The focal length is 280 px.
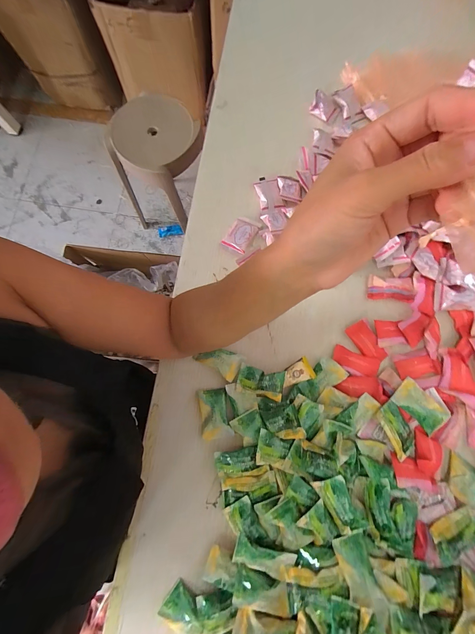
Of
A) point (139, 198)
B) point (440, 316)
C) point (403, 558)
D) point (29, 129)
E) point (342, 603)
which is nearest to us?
point (342, 603)

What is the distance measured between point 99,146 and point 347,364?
5.258 feet

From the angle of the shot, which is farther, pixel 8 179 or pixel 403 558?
pixel 8 179

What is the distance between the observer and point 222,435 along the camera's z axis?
37.3 centimetres

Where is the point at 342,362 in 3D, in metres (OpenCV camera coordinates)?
(0.147, 0.064, 0.386)

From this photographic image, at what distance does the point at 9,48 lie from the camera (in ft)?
4.588

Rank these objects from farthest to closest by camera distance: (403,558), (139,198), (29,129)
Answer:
1. (29,129)
2. (139,198)
3. (403,558)

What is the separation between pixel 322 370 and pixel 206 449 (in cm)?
19.2

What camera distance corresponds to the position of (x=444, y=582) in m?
0.299

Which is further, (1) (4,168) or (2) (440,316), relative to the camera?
(1) (4,168)

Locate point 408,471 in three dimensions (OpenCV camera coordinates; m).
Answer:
(0.216, 0.195, 0.347)

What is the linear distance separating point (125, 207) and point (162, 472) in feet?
4.258

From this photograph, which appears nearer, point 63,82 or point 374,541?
point 374,541

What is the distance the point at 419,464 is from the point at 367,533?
110 mm

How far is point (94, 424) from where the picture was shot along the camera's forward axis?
262mm

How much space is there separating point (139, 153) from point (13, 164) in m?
0.747

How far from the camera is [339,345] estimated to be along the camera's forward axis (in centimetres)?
39.5

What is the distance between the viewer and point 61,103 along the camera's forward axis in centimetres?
154.5

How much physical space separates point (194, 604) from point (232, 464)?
16.3 cm

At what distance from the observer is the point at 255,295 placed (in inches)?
8.53

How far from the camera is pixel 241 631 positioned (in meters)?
0.312

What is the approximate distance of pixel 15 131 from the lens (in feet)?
4.847

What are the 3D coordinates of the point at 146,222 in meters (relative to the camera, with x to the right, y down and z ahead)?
(-0.440, -0.460, 1.338)
